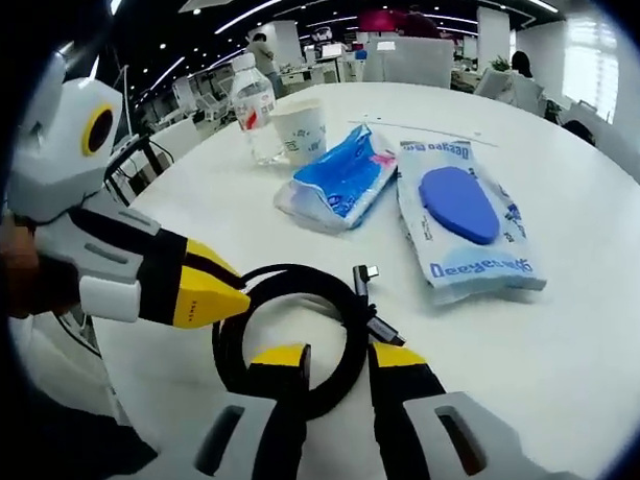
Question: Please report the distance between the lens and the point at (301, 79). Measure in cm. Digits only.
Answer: 315.1

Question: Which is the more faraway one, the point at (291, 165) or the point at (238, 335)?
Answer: point at (291, 165)

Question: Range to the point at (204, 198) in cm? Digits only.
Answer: 32.5

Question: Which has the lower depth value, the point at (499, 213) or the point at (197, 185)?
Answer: point at (499, 213)

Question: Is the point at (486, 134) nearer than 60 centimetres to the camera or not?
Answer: yes

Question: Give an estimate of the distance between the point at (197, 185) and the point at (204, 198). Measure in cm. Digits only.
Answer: 7.3

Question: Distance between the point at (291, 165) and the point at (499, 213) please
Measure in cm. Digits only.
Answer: 27.8

